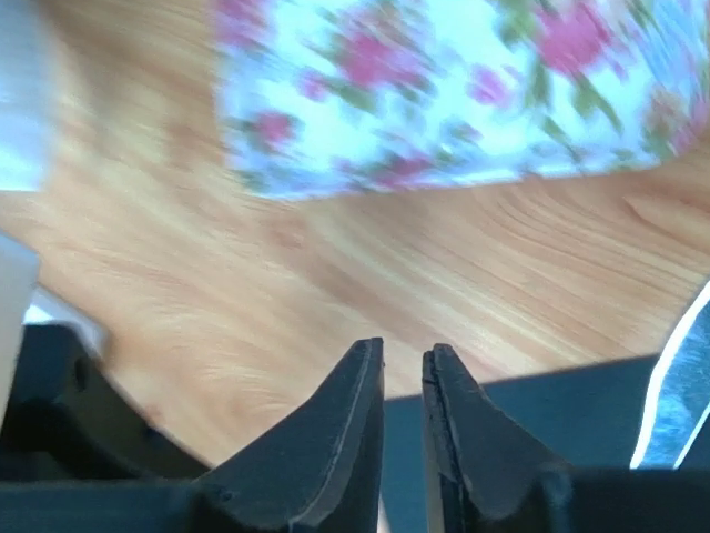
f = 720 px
Which way — left or right — should the gripper slide to avoid the knife at (x=709, y=339)?

left

Would the fingertips end up short of the knife at (x=709, y=339) if the gripper moved forward exactly 130 mm? Yes or no?

no

